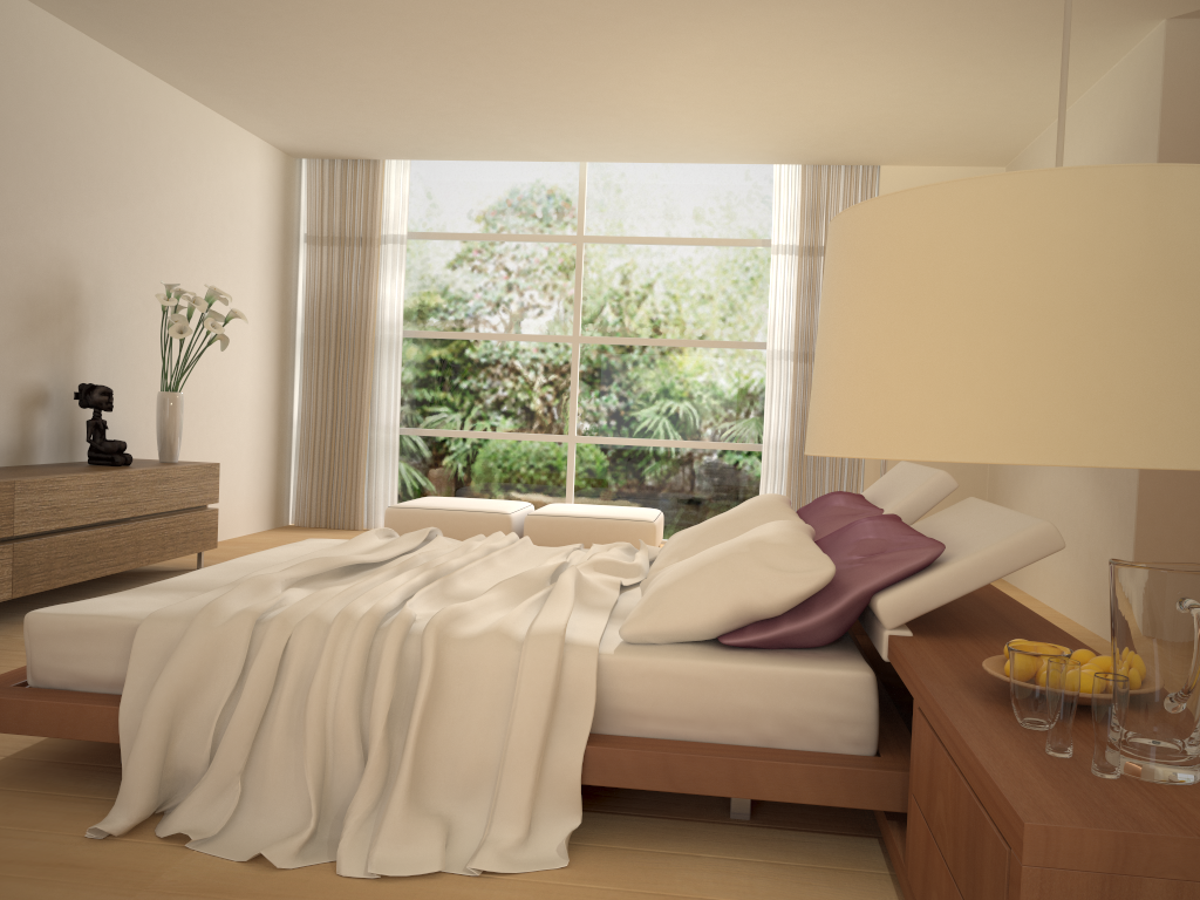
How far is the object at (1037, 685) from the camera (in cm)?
185.2
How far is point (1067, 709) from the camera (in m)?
1.672
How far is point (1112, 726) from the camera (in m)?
1.578
